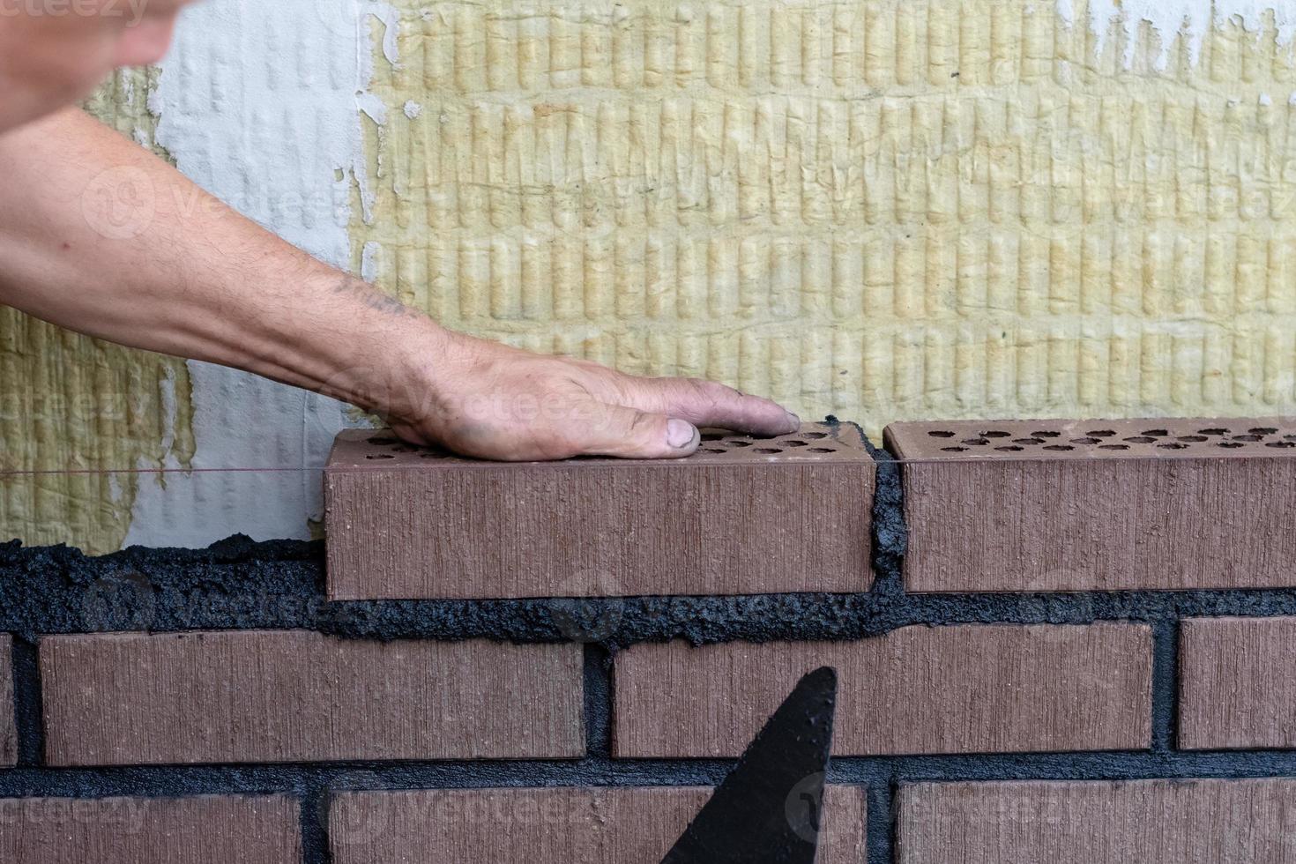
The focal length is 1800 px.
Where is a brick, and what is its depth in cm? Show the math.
Location: (600, 522)
Opposite edges: (328, 526), (868, 515)
Apparent size = √((868 - 328)² + (526 - 515)²) = 540 px
True size ≈ 25.0 cm
Distance = focal length · true size / apparent size = 1800 · 25.0 / 540 = 83.3 cm
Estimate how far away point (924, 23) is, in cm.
92.9
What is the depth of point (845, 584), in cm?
84.3
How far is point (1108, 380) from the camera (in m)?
0.961
